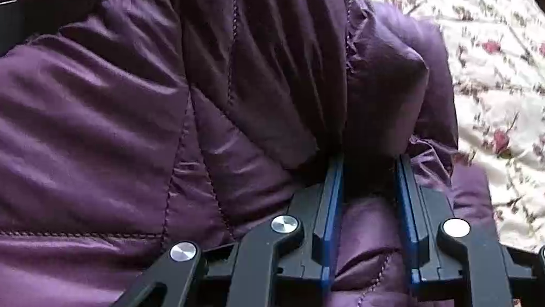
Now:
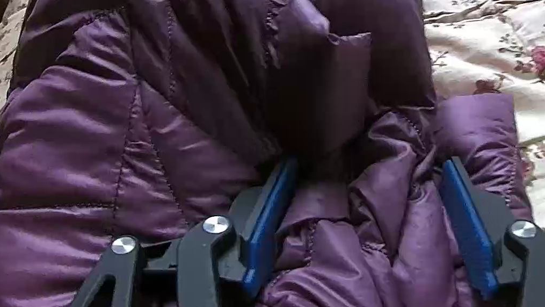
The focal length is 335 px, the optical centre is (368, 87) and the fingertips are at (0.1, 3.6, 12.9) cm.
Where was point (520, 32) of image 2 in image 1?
[488, 114]
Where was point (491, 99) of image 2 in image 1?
[470, 168]
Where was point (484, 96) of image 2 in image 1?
[463, 165]
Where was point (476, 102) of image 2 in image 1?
[461, 168]
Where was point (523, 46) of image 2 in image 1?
[489, 127]
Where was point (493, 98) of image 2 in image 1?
[471, 167]
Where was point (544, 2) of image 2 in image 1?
[509, 92]
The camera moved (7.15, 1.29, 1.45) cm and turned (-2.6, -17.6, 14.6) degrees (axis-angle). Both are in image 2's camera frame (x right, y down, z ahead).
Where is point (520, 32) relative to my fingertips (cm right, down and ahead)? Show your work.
Same point in image 1: (488, 114)
Lens distortion: noticeable, but triangulation still works here
Without the rotation = (488, 114) rotated by (2.6, 17.6, -14.6) degrees = (624, 51)
Parallax in x = 624 - 520 = 104 px
Pixels from centre = 624 - 368 = 256 px
Depth = (focal length * move right - pixels from centre * move ahead) / parallax = (335 * 7.15 - 256 * 1.45) / 104 = (2395.25 - 371.2) / 104 = 2024.05 / 104 = 19.5 cm
Right of the camera ~ 9.7 cm
Down from the camera ~ -3.5 cm
Offset = (right, down, depth) - fingertips = (9.7, -3.5, 19.5) - (0.1, 3.6, 12.9) = (9.6, -7.1, 6.6) cm
Would the fingertips close on that exact spot? no
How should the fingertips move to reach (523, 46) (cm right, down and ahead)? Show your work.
Same point in image 1: (489, 127)
Lens distortion: noticeable, but triangulation still works here
Without the rotation = (489, 127) rotated by (2.6, 17.6, -14.6) degrees = (629, 65)
Parallax in x = 629 - 523 = 106 px
Pixels from centre = 629 - 368 = 261 px
Depth = (focal length * move right - pixels from centre * move ahead) / parallax = (335 * 7.15 - 261 * 1.45) / 106 = (2395.25 - 378.45) / 106 = 2016.8 / 106 = 19.0 cm
Right of the camera ~ 9.6 cm
Down from the camera ~ -2.5 cm
Offset = (right, down, depth) - fingertips = (9.6, -2.5, 19.0) - (0.1, 3.6, 12.9) = (9.5, -6.1, 6.1) cm
Would the fingertips close on that exact spot? no
